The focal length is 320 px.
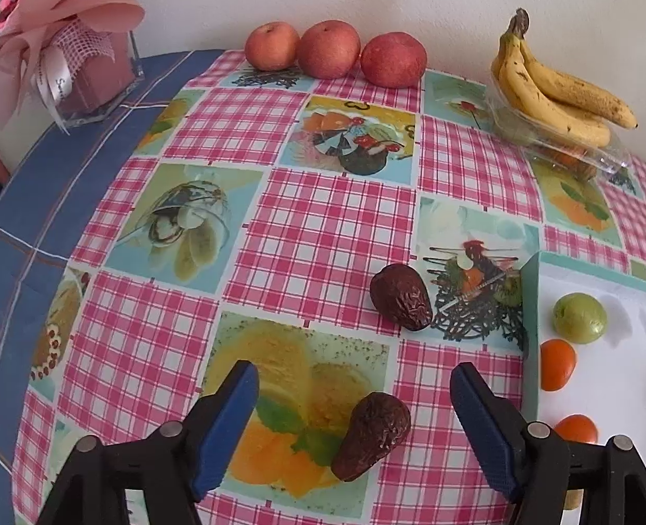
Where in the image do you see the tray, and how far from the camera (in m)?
(529, 328), 0.178 m

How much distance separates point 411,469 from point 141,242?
0.838 ft

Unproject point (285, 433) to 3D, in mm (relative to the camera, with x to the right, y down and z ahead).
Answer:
(-24, 100, 168)

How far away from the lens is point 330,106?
0.302 metres

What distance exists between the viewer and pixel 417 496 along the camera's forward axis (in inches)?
5.76

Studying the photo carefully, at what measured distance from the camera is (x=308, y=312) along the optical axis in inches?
8.03

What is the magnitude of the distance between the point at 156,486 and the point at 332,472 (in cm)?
13.8

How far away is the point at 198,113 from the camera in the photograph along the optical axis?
0.302m

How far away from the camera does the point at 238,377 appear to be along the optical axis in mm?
92

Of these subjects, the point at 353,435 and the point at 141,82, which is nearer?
the point at 353,435

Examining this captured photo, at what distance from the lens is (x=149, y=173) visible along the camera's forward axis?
10.48 inches

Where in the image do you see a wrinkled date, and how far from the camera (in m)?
(370, 434), 0.144 m

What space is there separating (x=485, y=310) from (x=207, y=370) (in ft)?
0.633

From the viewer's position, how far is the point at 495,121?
273 mm

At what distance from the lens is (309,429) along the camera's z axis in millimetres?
169

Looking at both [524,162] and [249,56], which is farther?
[249,56]

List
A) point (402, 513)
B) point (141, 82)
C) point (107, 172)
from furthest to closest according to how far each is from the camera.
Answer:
point (141, 82)
point (107, 172)
point (402, 513)

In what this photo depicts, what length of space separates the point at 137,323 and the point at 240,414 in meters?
0.158

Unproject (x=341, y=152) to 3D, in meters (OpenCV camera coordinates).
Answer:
(0.015, -0.096, 0.267)
